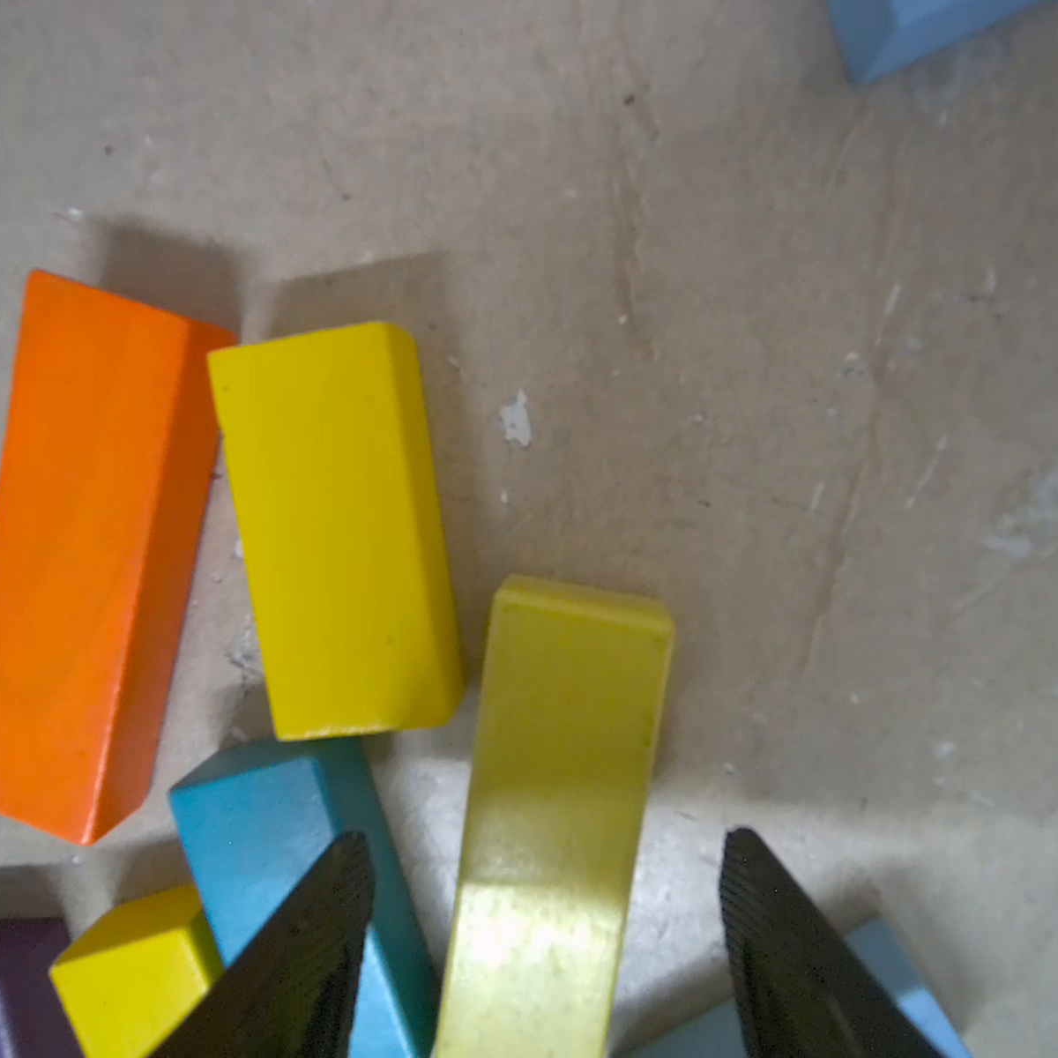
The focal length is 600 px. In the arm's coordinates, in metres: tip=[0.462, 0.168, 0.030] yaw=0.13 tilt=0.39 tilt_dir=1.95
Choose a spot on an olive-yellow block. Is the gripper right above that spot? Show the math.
Olive-yellow block: at (569, 715)
Where the gripper would land: (545, 852)
Error right in the picture ≈ 0.004 m
Error up in the picture ≈ 0.023 m
Picture right, in the arm's axes = (cos(yaw), sin(yaw)) = (cos(0.13), sin(0.13)) = (0.992, 0.130)
Picture up, in the arm's axes = (-sin(yaw), cos(yaw)) = (-0.130, 0.992)
Move = error right × picture right + error up × picture up = 0.004 × (0.992, 0.130) + 0.023 × (-0.130, 0.992) = (0.001, 0.023) m
Goal = tip + move = (0.462, 0.168) + (0.001, 0.023) = (0.463, 0.191) m
Distance to move = √(0.001² + 0.023²) = 0.023 m
Lined up (within 0.02 m)? 0.023 ≥ 0.02, so no
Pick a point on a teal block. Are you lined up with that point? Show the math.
Teal block: at (265, 825)
Where the gripper would land: (545, 852)
Error right in the picture ≈ -0.047 m
Error up in the picture ≈ 0.002 m
Picture right, in the arm's axes = (cos(yaw), sin(yaw)) = (cos(0.13), sin(0.13)) = (0.992, 0.130)
Picture up, in the arm's axes = (-sin(yaw), cos(yaw)) = (-0.130, 0.992)
Move = error right × picture right + error up × picture up = -0.047 × (0.992, 0.130) + 0.002 × (-0.130, 0.992) = (-0.047, -0.004) m
Goal = tip + move = (0.462, 0.168) + (-0.047, -0.004) = (0.415, 0.164) m
Distance to move = √((-0.047)² + (-0.004)²) = 0.047 m
Lined up (within 0.02 m)? 0.047 ≥ 0.02, so no
